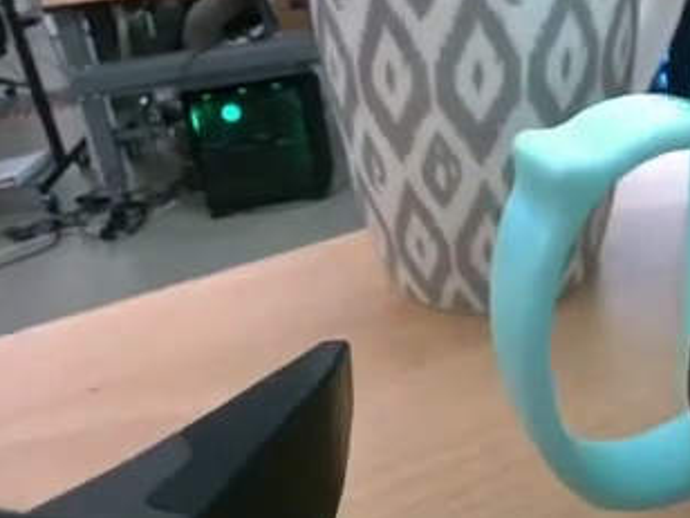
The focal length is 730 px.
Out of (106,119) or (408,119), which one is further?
(106,119)

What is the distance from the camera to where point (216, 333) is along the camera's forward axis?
20.5 centimetres

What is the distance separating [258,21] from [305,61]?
338mm

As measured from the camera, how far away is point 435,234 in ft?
0.597

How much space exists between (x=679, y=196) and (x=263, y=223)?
244.4cm

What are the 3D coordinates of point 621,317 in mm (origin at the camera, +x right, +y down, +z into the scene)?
(72, 15, 180)

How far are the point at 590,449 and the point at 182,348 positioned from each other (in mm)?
128

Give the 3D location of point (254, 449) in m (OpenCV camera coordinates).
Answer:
(-0.008, 0.018, 0.072)

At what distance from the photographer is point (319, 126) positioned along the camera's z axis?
271.7cm

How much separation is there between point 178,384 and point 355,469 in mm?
58

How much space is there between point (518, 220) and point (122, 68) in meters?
2.782

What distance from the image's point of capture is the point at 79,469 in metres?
0.164

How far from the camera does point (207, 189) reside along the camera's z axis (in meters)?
2.720

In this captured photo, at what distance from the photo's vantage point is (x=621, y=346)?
170 millimetres

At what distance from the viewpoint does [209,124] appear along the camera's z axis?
266.0 cm

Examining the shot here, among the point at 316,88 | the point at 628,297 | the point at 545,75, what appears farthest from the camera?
the point at 316,88

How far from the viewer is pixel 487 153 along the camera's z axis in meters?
0.165

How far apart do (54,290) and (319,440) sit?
250.7 centimetres

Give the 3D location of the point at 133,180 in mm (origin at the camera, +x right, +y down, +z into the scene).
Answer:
(-827, -314, 3034)

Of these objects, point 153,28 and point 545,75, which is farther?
point 153,28

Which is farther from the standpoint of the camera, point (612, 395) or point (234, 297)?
point (234, 297)

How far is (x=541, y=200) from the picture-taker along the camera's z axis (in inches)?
3.26

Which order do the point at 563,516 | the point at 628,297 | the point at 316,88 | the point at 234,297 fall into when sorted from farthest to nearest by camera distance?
1. the point at 316,88
2. the point at 234,297
3. the point at 628,297
4. the point at 563,516
